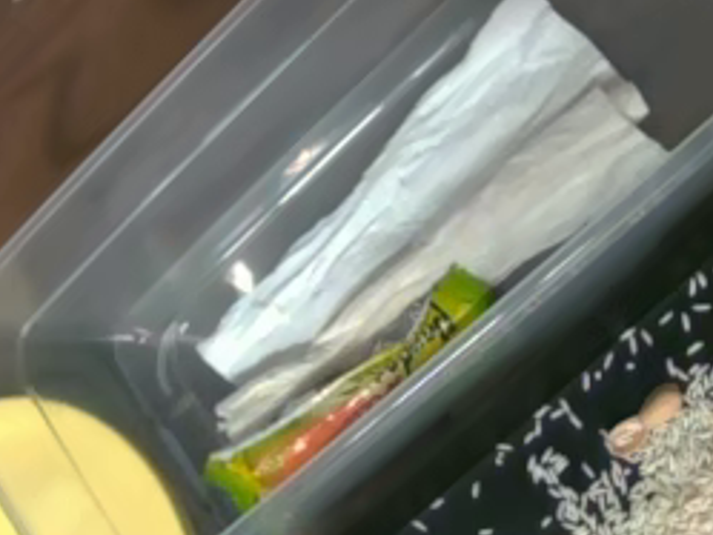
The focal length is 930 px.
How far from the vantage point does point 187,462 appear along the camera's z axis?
1.320 feet

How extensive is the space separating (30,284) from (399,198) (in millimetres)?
138

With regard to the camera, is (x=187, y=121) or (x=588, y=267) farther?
(x=187, y=121)

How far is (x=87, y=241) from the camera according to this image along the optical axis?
0.356 m

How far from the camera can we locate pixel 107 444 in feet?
1.220

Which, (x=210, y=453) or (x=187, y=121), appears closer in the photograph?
(x=187, y=121)

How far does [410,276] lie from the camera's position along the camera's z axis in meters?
0.354

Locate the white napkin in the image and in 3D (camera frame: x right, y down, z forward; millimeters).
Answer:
[436, 175], at (32, -35, 363)

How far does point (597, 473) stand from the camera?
33.7 centimetres

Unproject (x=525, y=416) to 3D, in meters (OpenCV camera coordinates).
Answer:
(0.066, 0.058, 0.352)

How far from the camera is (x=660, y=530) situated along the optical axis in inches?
12.76

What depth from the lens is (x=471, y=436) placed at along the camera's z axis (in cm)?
36.0

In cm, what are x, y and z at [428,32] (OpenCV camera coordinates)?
(3.0, -9.3, 38.0)

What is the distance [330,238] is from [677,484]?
16.4 cm

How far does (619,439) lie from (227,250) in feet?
0.602

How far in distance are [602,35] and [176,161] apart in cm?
16.7

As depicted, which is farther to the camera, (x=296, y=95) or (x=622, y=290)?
(x=296, y=95)

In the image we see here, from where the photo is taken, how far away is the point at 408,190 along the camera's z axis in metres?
0.367

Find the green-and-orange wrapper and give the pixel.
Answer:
(353, 393)
